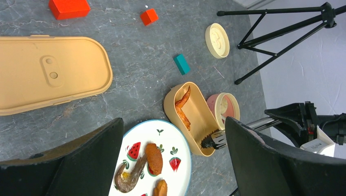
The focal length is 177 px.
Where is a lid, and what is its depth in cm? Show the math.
Position in the image: (49, 73)
Edge pixels: (54, 37), (56, 103)
Apparent size = sqrt((56 - 54)^2 + (103 - 37)^2) = 66 px
Physical size: about 10.1 cm
Depth = focal length * physical size / apparent size = 177 * 10.1 / 66 = 27.1 cm
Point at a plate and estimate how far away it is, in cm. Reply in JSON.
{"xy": [185, 143], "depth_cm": 41.6}
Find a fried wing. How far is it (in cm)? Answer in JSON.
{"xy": [178, 106], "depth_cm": 41.4}
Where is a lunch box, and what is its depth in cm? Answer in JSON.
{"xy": [201, 121], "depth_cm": 48.8}
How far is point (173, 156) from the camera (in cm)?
40.1
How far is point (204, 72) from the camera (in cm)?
54.0
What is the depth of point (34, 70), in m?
0.25
